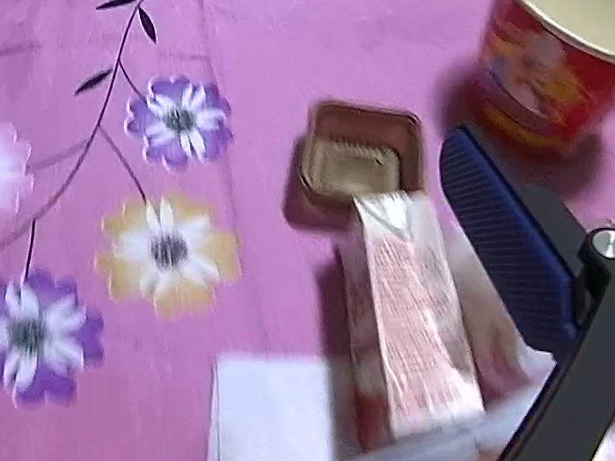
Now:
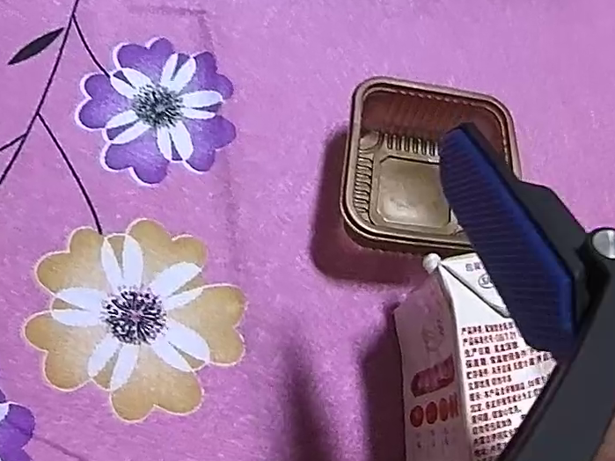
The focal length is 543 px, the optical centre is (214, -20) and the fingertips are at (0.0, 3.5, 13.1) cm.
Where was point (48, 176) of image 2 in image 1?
[107, 166]
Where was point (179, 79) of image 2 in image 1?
[194, 102]
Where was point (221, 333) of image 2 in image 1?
[225, 262]
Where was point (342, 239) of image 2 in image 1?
[304, 202]
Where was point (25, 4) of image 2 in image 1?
[83, 52]
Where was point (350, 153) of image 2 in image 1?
[308, 148]
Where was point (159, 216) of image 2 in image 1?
[182, 189]
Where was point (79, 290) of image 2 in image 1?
[131, 236]
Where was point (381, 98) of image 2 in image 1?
[330, 113]
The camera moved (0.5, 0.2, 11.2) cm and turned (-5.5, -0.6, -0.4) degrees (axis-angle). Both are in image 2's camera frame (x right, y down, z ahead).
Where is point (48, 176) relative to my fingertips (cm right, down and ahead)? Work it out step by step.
Match in image 1: (107, 166)
Lens distortion: significant, but it mostly cancels in the depth
Corrected for the turn = (107, 166) rotated by (5.5, 0.6, 0.4) degrees = (115, 108)
Shift in y = 108 - 176 = -68 px
Pixels from centre = 108 - (-20) = 128 px
Depth = (focal length · move down - pixels from centre · move ahead) / shift = (543 · 0.2 - 128 · 11.2) / (-68) = (108.6 - 1433.6) / (-68) = -1325 / (-68) = 19.5 cm
Right of the camera ≈ -6.4 cm
Down from the camera ≈ 7.6 cm
From the fingertips = (right, down, depth) - fingertips = (-6.4, 7.6, 19.5) - (0.0, 3.5, 13.1) = (-6.4, 4.1, 6.4) cm
Between the fingers? no
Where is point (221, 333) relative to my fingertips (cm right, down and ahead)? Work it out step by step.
Match in image 1: (225, 262)
Lens distortion: too large to triangulate
Depth by eye ≈ 15.1 cm
Right of the camera ≈ 0.2 cm
Down from the camera ≈ 11.6 cm
From the fingertips = (right, down, depth) - fingertips = (0.2, 11.6, 15.1) - (0.0, 3.5, 13.1) = (0.2, 8.1, 2.0) cm
Between the fingers? no
